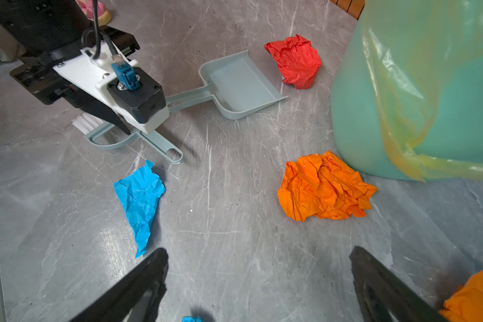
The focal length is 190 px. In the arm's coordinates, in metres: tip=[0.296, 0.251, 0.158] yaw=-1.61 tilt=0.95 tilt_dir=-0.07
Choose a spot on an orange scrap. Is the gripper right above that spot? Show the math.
Orange scrap: pixel (323, 189)
Going straight down, the gripper lands at: (251, 254)
Gap right in the image ≈ 0.093 m
Gap up in the image ≈ 0.070 m
Image right, in the arm's axes = (cos(yaw), sin(yaw)) = (cos(-1.61), sin(-1.61)) = (-0.039, -0.999)
Image up, in the arm's axes = (-sin(yaw), cos(yaw)) = (0.999, -0.039)
Move = gap right · image right + gap up · image up = 0.093 · (-0.039, -0.999) + 0.070 · (0.999, -0.039) = (0.066, -0.096) m
New position = tip + move = (0.296, 0.251) + (0.066, -0.096) = (0.362, 0.155) m
Length of the move = √(0.066² + (-0.096)²) = 0.116 m
Lined up (within 0.02 m)? 0.116 ≥ 0.02, so no
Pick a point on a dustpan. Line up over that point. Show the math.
Dustpan: pixel (240, 90)
Going straight down, the gripper lands at: (251, 254)
Gap right in the image ≈ -0.022 m
Gap up in the image ≈ 0.241 m
Image right, in the arm's axes = (cos(yaw), sin(yaw)) = (cos(-1.61), sin(-1.61)) = (-0.039, -0.999)
Image up, in the arm's axes = (-sin(yaw), cos(yaw)) = (0.999, -0.039)
Move = gap right · image right + gap up · image up = -0.022 · (-0.039, -0.999) + 0.241 · (0.999, -0.039) = (0.242, 0.013) m
New position = tip + move = (0.296, 0.251) + (0.242, 0.013) = (0.538, 0.264) m
Length of the move = √(0.242² + 0.013²) = 0.242 m
Lined up before moving (within 0.02 m)? 0.242 ≥ 0.02, so no
